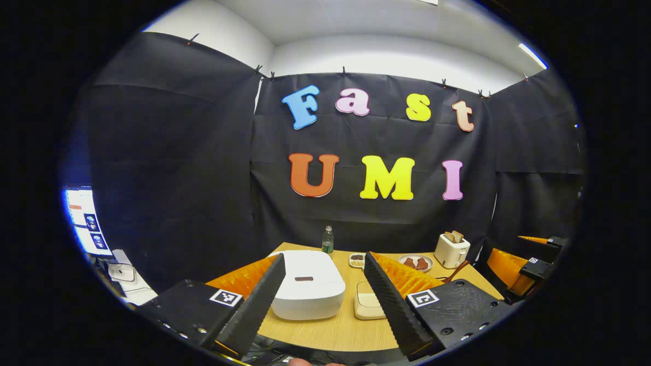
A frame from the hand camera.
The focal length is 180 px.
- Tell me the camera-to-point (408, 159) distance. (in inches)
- 38.7 inches
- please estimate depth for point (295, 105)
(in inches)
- 41.6 inches
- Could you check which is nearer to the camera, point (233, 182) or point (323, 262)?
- point (323, 262)
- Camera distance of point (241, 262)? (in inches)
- 37.8 inches
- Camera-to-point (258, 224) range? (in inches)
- 44.0 inches
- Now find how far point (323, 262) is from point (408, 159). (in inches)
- 33.3 inches
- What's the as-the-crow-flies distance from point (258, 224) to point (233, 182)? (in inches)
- 15.0 inches
